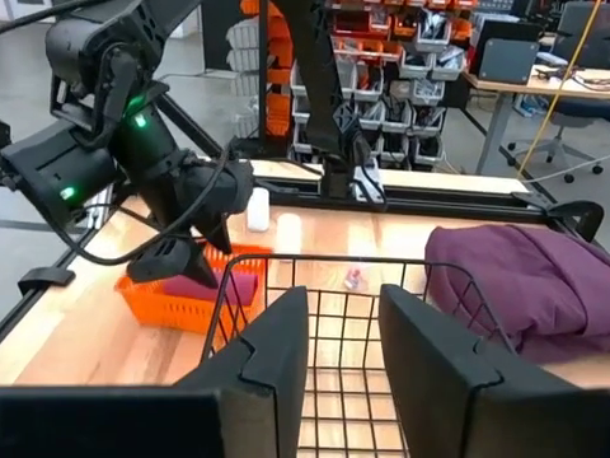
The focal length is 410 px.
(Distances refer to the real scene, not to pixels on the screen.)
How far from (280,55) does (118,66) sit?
2465mm

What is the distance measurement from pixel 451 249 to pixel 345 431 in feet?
0.82

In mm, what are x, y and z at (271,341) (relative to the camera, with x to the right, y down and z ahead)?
(-6, 20, 73)

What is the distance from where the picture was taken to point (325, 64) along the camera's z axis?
21.16 inches

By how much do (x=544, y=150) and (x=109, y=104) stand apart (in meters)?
3.44

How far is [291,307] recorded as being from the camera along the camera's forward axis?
0.292ft

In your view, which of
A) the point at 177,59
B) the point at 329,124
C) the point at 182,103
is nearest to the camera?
the point at 329,124

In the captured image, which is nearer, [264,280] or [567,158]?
[264,280]

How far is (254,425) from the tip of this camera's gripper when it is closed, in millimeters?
65

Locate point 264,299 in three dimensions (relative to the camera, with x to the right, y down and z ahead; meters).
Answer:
(-0.047, 0.083, 0.483)

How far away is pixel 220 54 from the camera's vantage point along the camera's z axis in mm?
4417

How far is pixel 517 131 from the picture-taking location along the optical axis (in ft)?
11.21

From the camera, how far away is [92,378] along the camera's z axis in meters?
0.39

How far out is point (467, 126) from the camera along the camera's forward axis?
140.13 inches

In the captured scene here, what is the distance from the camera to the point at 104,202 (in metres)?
0.63

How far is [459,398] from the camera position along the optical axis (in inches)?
2.43

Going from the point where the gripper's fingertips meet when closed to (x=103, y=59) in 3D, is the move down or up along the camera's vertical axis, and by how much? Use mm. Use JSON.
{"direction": "up", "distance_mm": 141}

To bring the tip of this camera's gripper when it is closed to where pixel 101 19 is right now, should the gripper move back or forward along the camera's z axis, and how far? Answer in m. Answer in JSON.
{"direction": "forward", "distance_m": 0.185}

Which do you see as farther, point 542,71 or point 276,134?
point 276,134

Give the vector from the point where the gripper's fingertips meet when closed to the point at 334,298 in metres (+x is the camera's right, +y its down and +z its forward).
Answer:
(0.027, 0.066, 0.400)

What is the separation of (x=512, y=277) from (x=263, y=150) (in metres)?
2.45

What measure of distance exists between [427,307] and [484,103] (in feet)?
13.88

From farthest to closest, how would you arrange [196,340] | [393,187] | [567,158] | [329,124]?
[567,158] > [393,187] > [329,124] > [196,340]

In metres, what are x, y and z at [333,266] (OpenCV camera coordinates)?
(0.039, 0.051, 0.564)

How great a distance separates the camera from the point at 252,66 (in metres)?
2.62

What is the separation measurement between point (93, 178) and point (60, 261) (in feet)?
0.90
